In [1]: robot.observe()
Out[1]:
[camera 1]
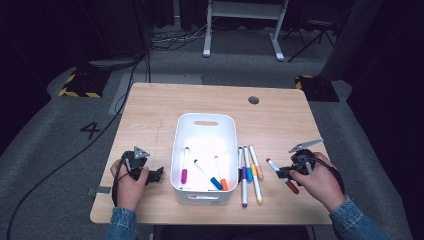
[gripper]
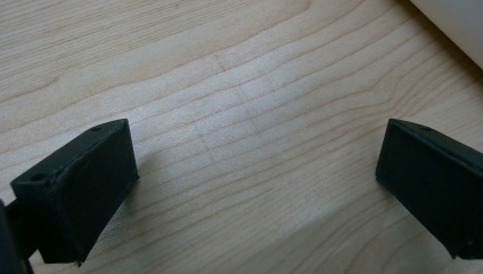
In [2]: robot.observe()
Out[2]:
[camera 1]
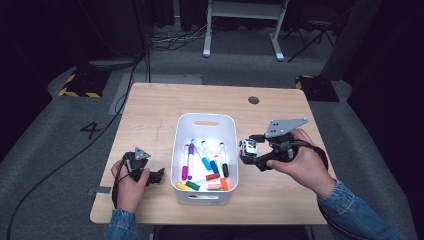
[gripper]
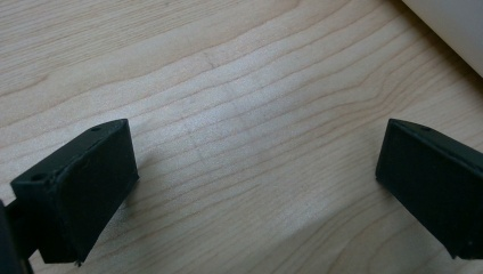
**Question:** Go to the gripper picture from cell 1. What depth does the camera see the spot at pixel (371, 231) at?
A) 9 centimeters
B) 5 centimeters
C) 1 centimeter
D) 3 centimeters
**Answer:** A

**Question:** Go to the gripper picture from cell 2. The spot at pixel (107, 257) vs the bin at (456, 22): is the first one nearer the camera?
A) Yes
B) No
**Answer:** A

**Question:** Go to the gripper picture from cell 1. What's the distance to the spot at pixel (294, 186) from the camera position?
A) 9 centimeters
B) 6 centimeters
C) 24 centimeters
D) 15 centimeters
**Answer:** A

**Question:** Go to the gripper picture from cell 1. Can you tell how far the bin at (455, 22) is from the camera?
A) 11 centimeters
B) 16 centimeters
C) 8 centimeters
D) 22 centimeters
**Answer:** A

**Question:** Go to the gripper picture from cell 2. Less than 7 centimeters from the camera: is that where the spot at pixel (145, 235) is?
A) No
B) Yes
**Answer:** A

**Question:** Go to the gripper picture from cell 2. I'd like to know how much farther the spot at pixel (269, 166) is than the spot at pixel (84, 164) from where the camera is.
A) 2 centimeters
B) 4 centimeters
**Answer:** B

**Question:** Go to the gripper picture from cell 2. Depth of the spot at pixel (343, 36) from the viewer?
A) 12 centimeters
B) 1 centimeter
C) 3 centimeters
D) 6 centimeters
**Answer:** A

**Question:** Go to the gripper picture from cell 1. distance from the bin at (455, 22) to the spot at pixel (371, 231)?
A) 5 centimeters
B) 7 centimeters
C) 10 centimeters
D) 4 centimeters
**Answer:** C

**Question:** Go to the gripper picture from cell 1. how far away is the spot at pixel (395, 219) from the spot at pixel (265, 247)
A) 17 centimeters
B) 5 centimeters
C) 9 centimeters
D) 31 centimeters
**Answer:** B

